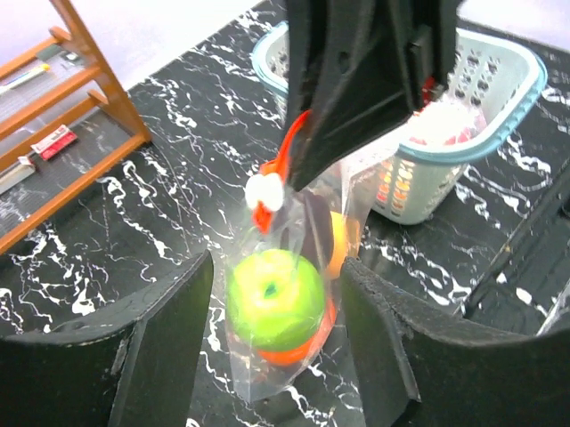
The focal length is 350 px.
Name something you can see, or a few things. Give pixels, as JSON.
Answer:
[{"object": "white slider", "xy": [264, 190]}, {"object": "lime green fruit", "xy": [274, 298]}]

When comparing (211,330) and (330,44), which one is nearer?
(330,44)

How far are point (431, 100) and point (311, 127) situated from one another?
0.069 m

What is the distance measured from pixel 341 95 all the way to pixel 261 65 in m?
0.278

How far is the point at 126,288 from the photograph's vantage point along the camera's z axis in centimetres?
46.9

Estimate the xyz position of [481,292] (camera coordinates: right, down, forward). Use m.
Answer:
(0.240, 0.090, 0.409)

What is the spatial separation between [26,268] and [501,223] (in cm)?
66.7

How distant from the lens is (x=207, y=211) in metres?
0.519

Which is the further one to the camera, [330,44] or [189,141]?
[189,141]

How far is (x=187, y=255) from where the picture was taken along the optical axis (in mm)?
484

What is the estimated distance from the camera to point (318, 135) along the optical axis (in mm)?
175

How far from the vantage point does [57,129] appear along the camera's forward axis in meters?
0.631

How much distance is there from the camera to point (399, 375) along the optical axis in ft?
0.253

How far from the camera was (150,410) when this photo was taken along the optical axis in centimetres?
8.2

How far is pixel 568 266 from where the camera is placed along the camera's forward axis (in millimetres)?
411

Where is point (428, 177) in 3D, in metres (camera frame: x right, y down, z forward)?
(0.153, -0.039, 0.355)

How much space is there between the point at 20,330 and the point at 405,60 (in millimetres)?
546
